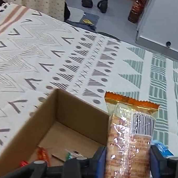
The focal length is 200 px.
Give me the depth of the open brown cardboard box at [52, 128]. Use cm. Just the number. 39.0
So how far away from us is the point at [20, 20] in this picture? Use cm. Just the number. 71.0
Check whether the distance from the camera to the point at [110, 166] is below 30 cm. Yep.
What's the depth to the point at [27, 134]? Use cm. Just the number. 30.2
What depth would a depth sensor at the camera report for the point at [112, 73]? Use cm. Just the number. 57.9
Depth ordering question: the point at [115, 175] in front of the point at [112, 6] relative to the camera? Yep.
